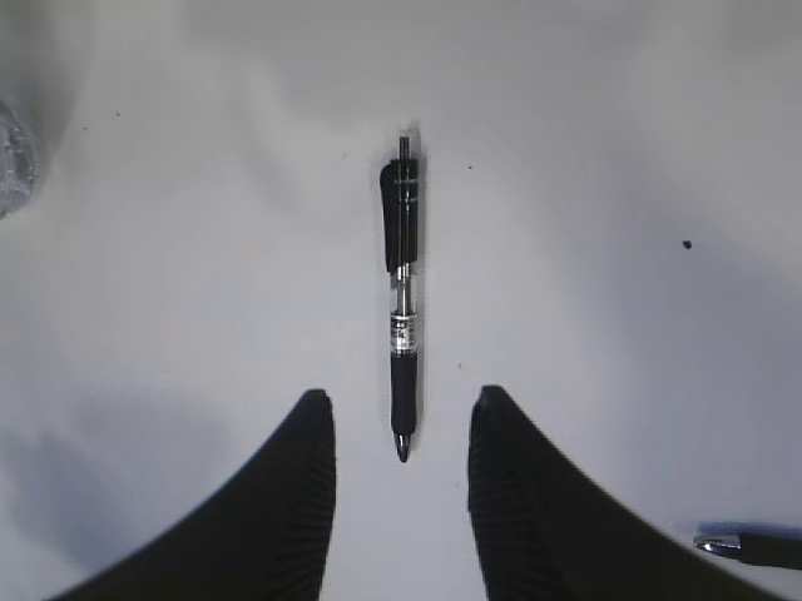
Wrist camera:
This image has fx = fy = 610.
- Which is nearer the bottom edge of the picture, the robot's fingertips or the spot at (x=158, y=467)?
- The spot at (x=158, y=467)
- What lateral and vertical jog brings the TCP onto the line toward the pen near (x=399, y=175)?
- Right by 0.1 inches; up by 0.3 inches
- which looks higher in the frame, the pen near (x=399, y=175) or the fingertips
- The pen near (x=399, y=175)
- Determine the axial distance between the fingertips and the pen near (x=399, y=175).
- 5.5 inches
